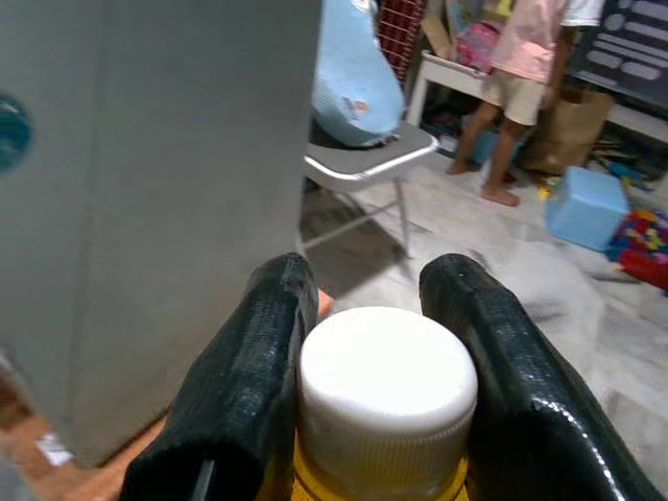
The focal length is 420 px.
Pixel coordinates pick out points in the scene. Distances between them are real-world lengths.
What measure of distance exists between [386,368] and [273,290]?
2.4 centimetres

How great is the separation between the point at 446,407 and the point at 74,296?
1.519 feet

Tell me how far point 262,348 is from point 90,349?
0.509 m

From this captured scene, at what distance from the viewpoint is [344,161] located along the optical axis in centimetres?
95.4

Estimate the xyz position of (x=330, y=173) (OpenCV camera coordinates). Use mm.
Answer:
(-11, -154, 912)

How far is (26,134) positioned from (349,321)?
1.144 feet

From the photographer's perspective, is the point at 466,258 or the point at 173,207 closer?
the point at 466,258

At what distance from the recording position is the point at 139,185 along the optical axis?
42.3cm

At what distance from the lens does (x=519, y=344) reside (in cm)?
6.3

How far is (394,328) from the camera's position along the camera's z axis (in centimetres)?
7.1

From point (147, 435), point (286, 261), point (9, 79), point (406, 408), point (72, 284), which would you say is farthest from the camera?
point (147, 435)

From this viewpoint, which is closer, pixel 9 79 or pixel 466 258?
pixel 466 258

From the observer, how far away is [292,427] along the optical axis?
2.54 inches

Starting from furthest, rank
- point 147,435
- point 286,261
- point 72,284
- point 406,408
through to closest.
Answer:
point 147,435 > point 72,284 > point 286,261 > point 406,408

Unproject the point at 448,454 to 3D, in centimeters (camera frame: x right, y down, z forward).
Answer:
(1.7, 3.1, 6.2)

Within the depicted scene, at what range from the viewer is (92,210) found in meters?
0.393

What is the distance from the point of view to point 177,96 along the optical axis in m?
0.410

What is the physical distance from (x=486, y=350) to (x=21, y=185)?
15.11 inches

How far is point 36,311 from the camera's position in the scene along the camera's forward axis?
1.310ft

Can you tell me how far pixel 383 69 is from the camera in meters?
1.062

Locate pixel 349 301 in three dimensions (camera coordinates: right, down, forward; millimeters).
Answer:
(39, 159, 1192)

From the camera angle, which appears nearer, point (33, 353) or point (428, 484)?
point (428, 484)

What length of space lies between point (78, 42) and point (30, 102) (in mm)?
57
